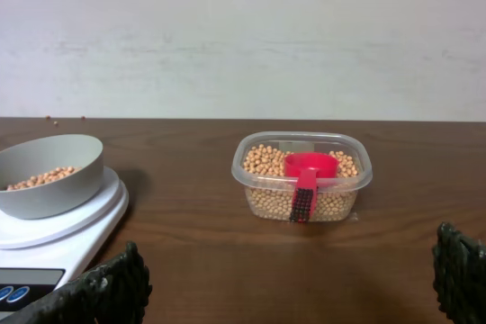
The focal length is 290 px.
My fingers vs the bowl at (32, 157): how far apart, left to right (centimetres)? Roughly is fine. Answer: left by 30 centimetres
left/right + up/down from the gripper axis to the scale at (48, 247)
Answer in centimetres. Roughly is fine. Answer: left by 23 centimetres; down by 13 centimetres
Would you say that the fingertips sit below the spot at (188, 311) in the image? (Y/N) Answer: N
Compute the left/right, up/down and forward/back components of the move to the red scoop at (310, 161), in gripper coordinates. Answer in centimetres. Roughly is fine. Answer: right by 4 centimetres; down by 8 centimetres; forward by 26 centimetres
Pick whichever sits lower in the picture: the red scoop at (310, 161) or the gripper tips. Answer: the gripper tips
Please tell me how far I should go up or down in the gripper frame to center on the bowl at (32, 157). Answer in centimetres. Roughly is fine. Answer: down by 7 centimetres
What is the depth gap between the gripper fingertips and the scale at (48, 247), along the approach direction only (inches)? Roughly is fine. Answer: approx. 6 inches
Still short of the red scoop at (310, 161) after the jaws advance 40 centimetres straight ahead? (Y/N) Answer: N
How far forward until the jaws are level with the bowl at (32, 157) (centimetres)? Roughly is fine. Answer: approx. 24 centimetres
